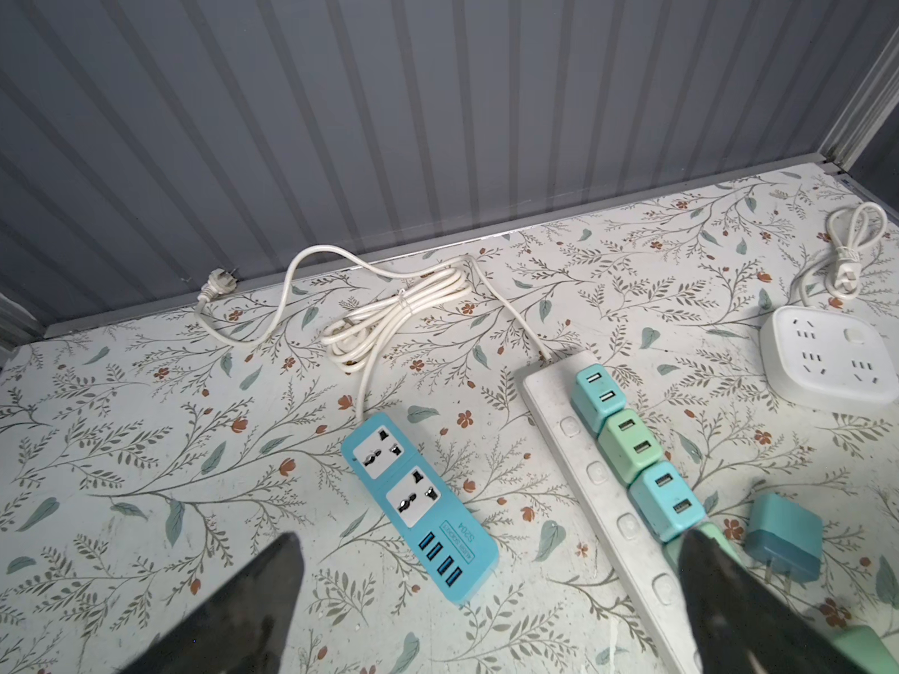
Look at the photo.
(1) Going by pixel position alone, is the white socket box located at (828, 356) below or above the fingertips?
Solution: Above.
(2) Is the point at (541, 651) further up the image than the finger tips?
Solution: Nope.
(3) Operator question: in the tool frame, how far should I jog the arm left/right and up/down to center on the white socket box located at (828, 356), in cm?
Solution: 32.6 to the right / 8.8 down
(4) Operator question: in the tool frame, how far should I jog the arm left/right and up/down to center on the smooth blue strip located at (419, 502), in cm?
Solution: 5.4 to the left / 16.1 down
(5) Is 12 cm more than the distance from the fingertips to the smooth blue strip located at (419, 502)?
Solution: Nope.
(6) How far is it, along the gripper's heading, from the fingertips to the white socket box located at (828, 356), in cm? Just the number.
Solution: 24.8
